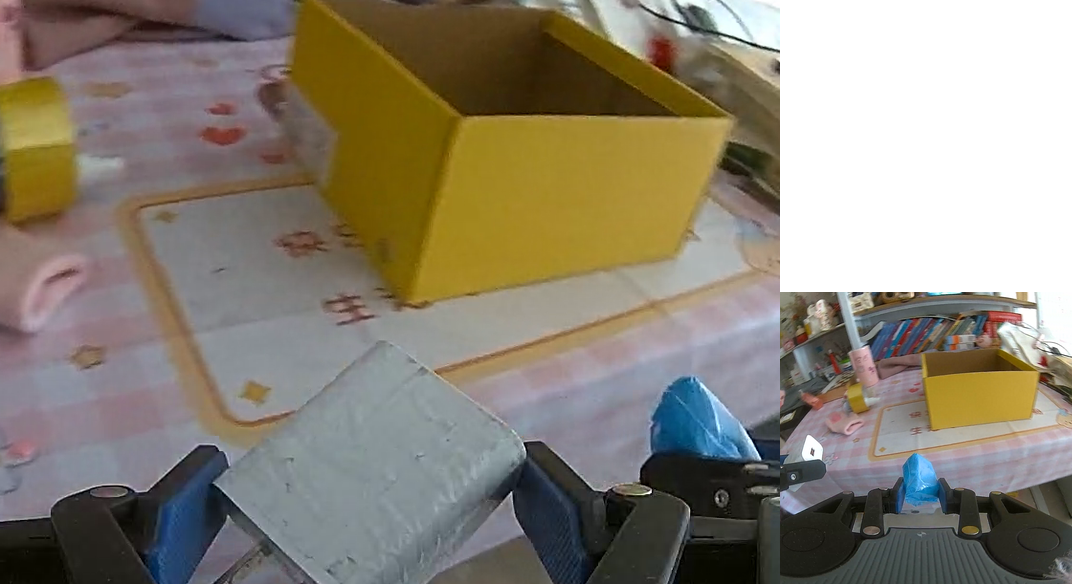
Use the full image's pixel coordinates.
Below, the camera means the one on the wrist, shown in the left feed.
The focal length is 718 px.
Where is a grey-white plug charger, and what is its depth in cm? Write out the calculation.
Location: (373, 491)
Opposite edges: (279, 428), (429, 579)
Size in pixels = sqrt((429 - 279)^2 + (579 - 428)^2) = 213 px
True size: about 3.9 cm
Distance from the camera = focal length * true size / size in pixels = 718 * 3.9 / 213 = 13.1 cm
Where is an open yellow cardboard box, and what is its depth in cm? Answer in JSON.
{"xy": [517, 161], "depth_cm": 36.1}
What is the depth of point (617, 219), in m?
0.434
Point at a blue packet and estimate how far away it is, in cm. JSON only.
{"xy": [698, 434], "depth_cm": 20.3}
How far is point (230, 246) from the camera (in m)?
0.412
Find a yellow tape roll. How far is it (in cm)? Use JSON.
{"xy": [34, 148], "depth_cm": 34.4}
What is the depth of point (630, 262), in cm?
47.0
